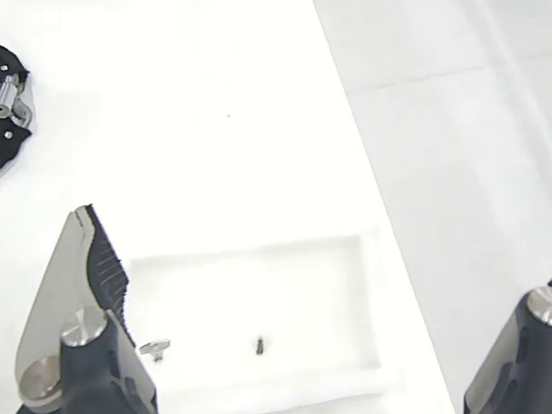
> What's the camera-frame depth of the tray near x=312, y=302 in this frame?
420 mm
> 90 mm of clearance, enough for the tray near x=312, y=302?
no
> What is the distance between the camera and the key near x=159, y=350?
391 mm
